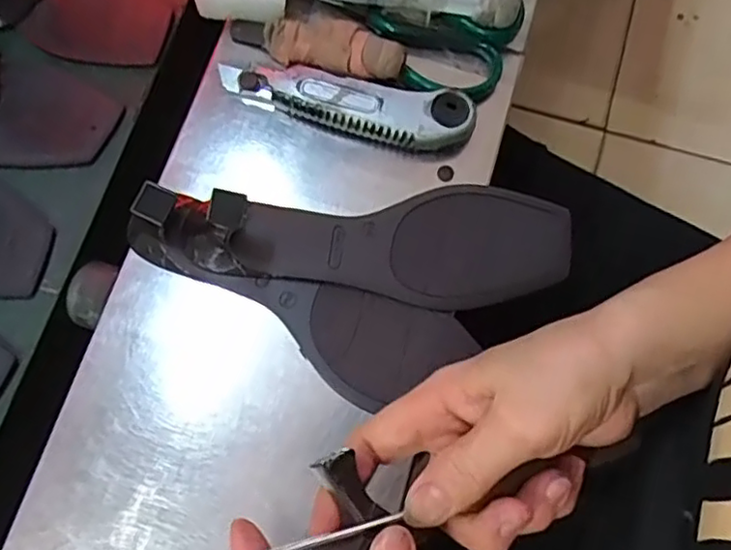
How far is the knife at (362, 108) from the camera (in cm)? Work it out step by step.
Edges: (221, 85), (476, 121)
True size across the view ~ 16.0 cm
Apparent size = sqrt((476 - 221)**2 + (121 - 85)**2) = 258 px
Focal length ~ 660 px
Depth = focal length * true size / apparent size = 660 * 16.0 / 258 = 40.9 cm
